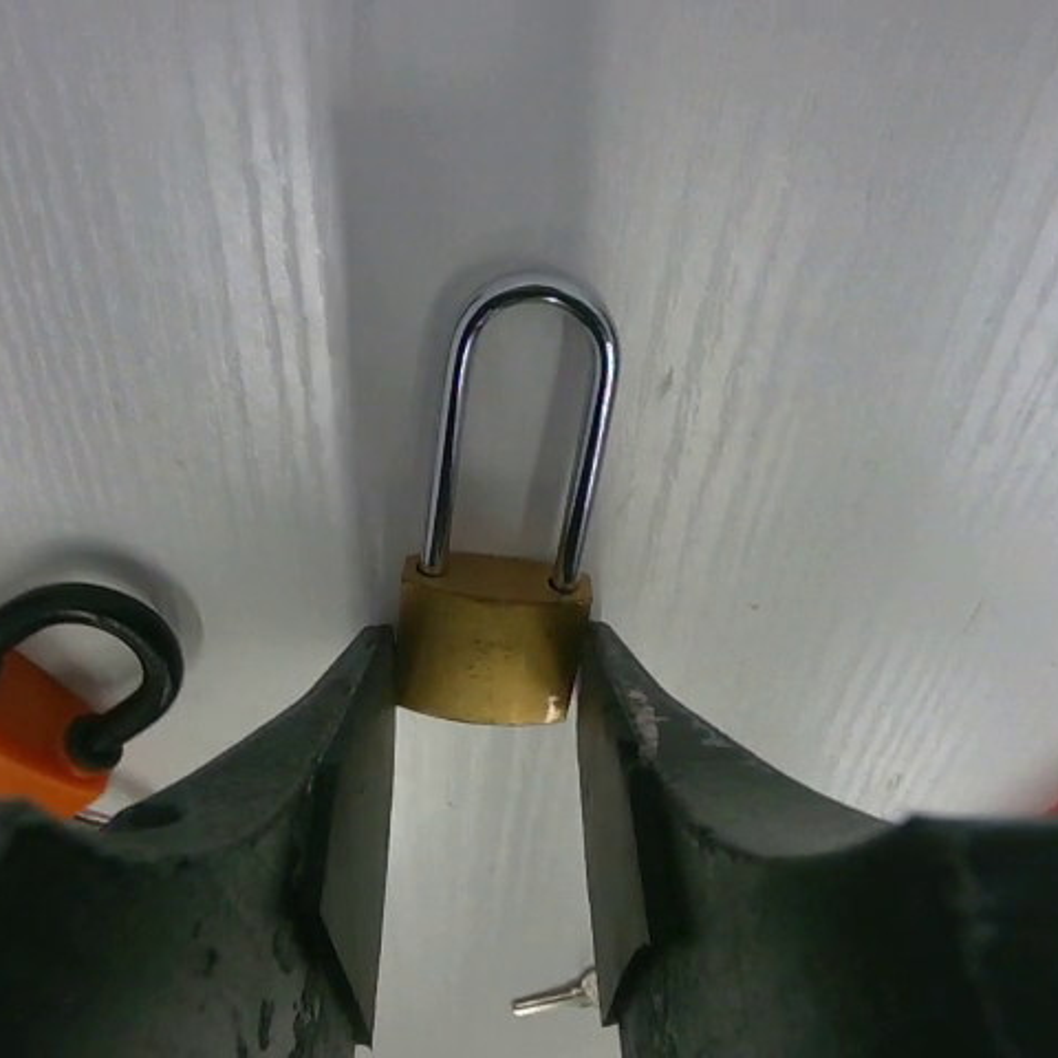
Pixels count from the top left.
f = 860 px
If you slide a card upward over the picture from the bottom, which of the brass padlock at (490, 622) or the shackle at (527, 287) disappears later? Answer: the shackle
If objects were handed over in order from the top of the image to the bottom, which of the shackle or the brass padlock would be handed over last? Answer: the brass padlock
